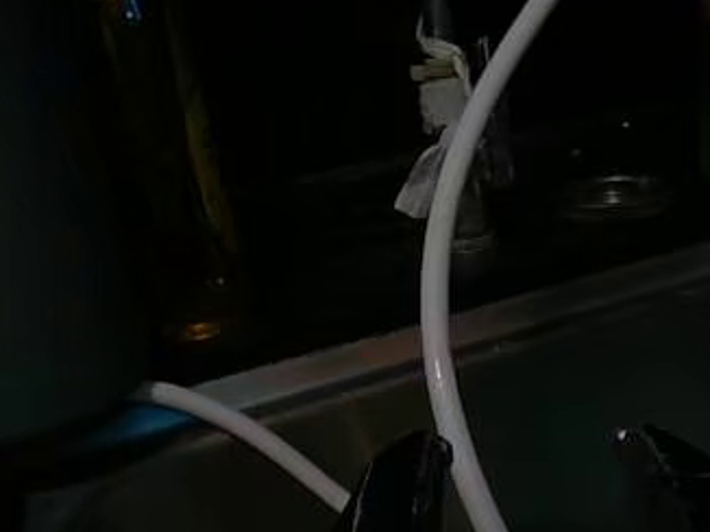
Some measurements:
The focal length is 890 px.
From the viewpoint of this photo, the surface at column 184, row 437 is 42.8 cm away.
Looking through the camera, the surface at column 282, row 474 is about 43.6 cm away.
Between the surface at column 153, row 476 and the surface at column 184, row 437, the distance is 2.3 cm.
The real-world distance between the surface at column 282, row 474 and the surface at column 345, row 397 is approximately 4.7 cm.
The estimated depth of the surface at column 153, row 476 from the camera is 41.5 cm.
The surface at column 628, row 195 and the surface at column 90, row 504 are 35.4 cm apart.
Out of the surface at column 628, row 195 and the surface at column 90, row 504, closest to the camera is the surface at column 90, row 504.
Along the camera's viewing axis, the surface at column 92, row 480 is 40.8 cm out.
